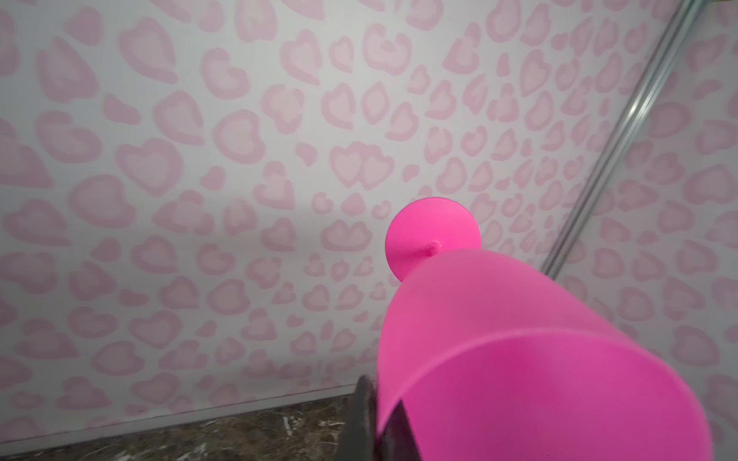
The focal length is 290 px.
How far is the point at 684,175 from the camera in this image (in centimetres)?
58.0

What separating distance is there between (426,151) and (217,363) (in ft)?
1.805

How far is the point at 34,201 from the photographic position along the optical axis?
1.224ft

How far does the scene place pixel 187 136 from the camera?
0.402 meters

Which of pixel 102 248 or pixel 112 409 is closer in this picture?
pixel 102 248

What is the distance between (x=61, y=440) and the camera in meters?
0.491

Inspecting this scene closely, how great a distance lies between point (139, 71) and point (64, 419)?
0.560 m

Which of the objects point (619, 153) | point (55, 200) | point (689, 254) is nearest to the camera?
point (55, 200)

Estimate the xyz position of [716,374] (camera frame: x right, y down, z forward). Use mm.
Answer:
(649, 249, 532)

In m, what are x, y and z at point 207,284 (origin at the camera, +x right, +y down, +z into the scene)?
(-0.272, 0.085, 0.498)

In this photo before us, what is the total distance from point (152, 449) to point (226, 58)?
0.607 m

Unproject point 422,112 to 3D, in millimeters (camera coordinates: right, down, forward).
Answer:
(94, -194, 504)

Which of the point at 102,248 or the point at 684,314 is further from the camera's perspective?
the point at 684,314

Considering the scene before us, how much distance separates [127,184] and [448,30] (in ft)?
1.704

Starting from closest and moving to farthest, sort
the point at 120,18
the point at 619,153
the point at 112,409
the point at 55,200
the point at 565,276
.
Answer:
the point at 120,18 → the point at 55,200 → the point at 112,409 → the point at 619,153 → the point at 565,276

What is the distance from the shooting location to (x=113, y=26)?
1.089 feet

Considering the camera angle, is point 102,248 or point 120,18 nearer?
point 120,18

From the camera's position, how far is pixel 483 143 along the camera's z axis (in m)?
0.573

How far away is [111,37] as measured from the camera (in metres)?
0.335

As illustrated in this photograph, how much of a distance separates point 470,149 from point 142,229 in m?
0.567

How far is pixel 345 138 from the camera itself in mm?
477

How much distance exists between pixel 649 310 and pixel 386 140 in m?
0.668

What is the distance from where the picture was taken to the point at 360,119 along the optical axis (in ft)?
1.550
